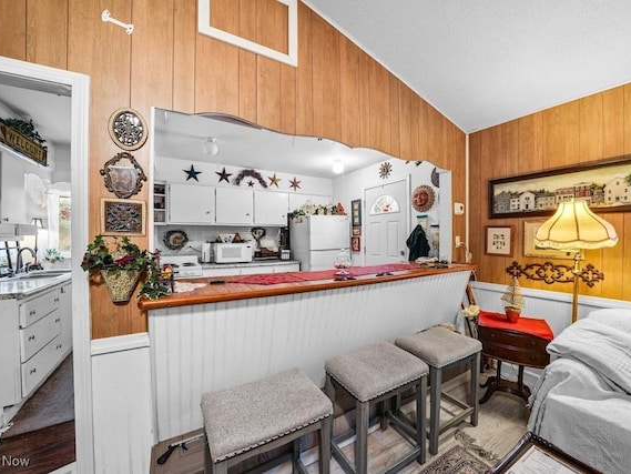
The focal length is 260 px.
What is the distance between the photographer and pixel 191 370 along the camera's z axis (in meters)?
1.45

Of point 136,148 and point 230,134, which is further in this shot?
point 230,134

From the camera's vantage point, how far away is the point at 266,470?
4.88 ft

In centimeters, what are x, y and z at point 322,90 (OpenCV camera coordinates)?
(5, -107, 190)

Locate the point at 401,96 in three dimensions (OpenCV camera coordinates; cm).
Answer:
(79, -128, 234)

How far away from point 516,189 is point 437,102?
1.14m

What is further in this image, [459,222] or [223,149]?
[223,149]

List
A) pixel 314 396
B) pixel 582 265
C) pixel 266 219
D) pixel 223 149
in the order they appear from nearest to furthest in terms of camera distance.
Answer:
pixel 314 396 < pixel 582 265 < pixel 223 149 < pixel 266 219

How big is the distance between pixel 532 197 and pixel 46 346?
4.62m

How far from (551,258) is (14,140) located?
16.4 ft

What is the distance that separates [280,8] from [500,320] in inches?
111

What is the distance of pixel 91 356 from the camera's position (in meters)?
1.28

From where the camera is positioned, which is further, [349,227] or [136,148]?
[349,227]

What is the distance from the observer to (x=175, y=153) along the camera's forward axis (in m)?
3.63

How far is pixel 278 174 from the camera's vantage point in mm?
4571

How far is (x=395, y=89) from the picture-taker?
2.29m

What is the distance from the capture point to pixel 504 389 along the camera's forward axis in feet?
6.78

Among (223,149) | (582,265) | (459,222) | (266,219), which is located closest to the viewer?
(582,265)

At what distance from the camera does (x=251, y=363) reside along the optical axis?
1.59 meters

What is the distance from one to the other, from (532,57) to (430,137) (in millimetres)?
895

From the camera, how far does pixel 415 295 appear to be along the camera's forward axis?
2217mm

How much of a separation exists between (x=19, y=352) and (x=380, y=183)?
4219mm

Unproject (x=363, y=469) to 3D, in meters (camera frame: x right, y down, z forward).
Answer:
(0.25, 1.18, 1.32)
